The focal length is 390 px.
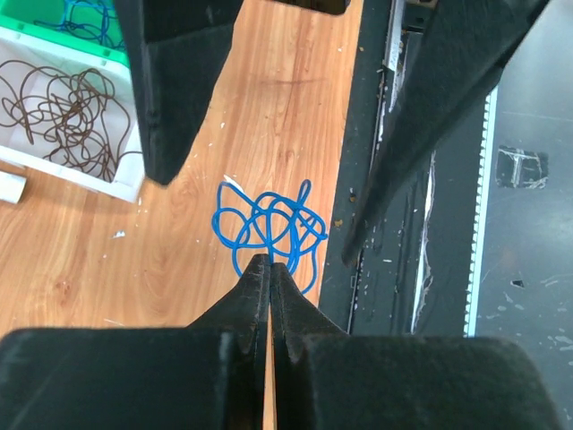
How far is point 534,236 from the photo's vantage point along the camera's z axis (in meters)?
0.430

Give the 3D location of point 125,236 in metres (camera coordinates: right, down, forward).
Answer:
(-0.176, 0.023, 0.415)

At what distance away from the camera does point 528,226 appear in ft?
1.414

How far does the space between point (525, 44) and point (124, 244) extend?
51.7 centimetres

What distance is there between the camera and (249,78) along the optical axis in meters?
0.447

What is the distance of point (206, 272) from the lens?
413 mm

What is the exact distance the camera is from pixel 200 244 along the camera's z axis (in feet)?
1.370

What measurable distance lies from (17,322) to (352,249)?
0.432m

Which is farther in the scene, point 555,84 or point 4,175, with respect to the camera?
point 555,84

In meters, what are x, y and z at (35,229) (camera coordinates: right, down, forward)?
(-0.277, 0.016, 0.412)

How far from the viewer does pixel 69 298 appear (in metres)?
0.403

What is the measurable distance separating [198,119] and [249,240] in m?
0.292

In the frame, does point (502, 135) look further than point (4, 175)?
Yes

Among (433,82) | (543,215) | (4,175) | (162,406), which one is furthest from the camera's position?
(543,215)

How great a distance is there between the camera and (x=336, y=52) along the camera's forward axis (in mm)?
456

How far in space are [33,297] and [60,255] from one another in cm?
5.2

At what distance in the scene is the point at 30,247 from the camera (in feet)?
1.342

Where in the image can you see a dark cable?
(56, 107)
